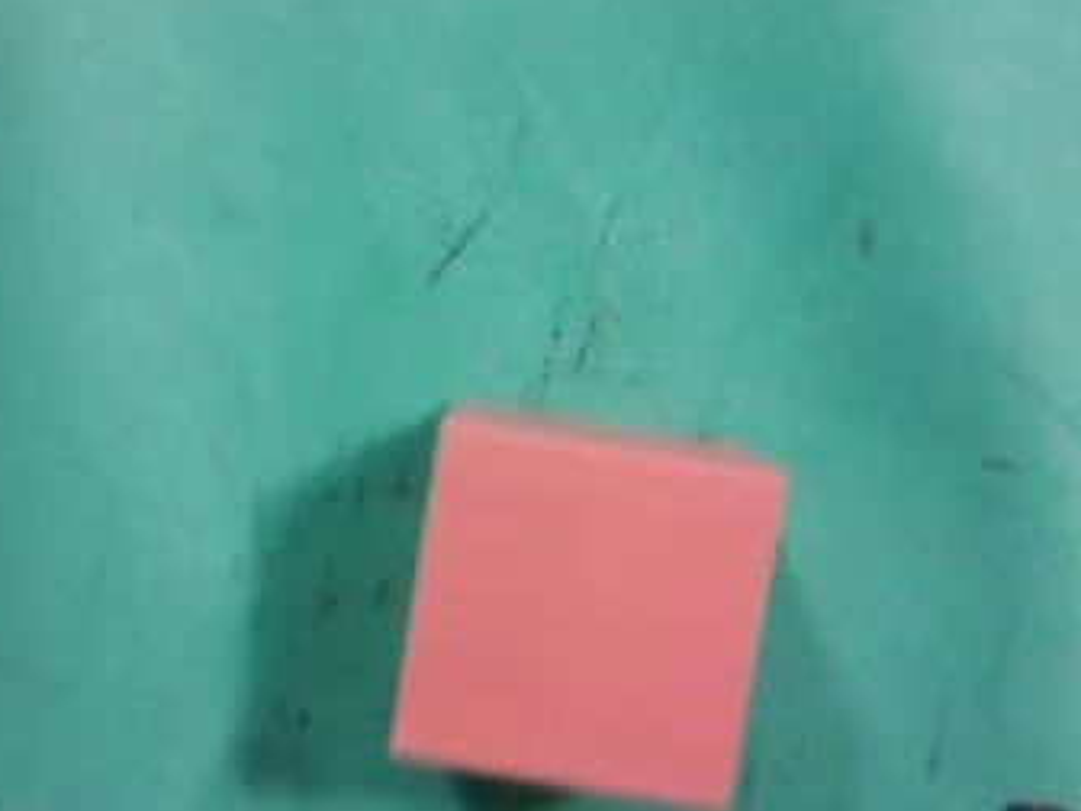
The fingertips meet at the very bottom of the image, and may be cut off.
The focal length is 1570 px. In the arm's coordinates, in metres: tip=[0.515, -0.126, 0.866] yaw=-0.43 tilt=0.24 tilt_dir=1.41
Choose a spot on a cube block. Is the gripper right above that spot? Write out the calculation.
Cube block: at (593, 600)
Going straight down, the gripper lands at: (468, 713)
Gap right in the picture ≈ 0.011 m
Gap up in the picture ≈ 0.010 m
Picture right, in the arm's axes = (cos(yaw), sin(yaw)) = (cos(-0.43), sin(-0.43)) = (0.909, -0.417)
Picture up, in the arm's axes = (-sin(yaw), cos(yaw)) = (0.417, 0.909)
Move = gap right × picture right + gap up × picture up = 0.011 × (0.909, -0.417) + 0.010 × (0.417, 0.909) = (0.014, 0.005) m
Target = tip + move = (0.515, -0.126) + (0.014, 0.005) = (0.529, -0.121) m
Length of the move = √(0.014² + 0.005²) = 0.015 m
Lined up (within 0.02 m)? 0.015 < 0.02, so yes
